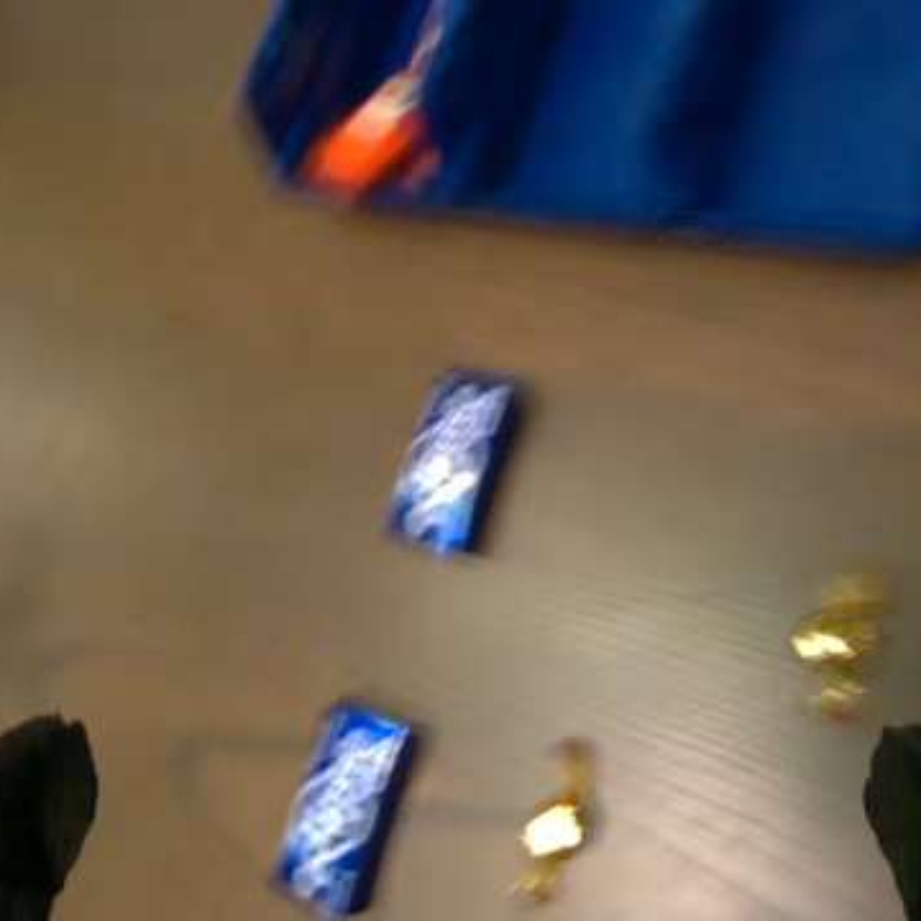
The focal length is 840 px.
[request] In the wrist camera, up or down from the end effector centerline, how far is the blue candies at (338,804)? Report lengths in cm. No need to be exact. Return JSON. Count down as positive.
[reply] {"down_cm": 20}
[request] Robot self-check: advance 30 centimeters in gripper direction; still short of the blue candies at (338,804)? Return JSON.
[reply] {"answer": false}
[request] does the gripper need to shift right to line up with the blue candies at (338,804)
Return JSON.
[reply] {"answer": false}
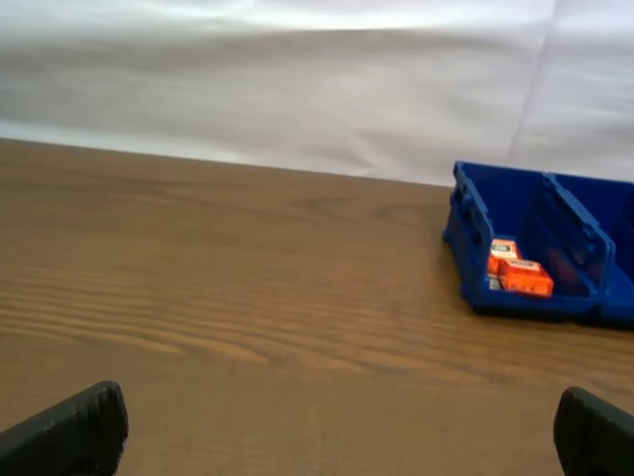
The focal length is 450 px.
[request] Robot self-check: advance 10 centimeters in gripper direction; still short of the tray at (603,255)? Return JSON.
[reply] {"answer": true}
[request] does the gripper need to shift right to line up with the tray at (603,255)
Return JSON.
[reply] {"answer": true}
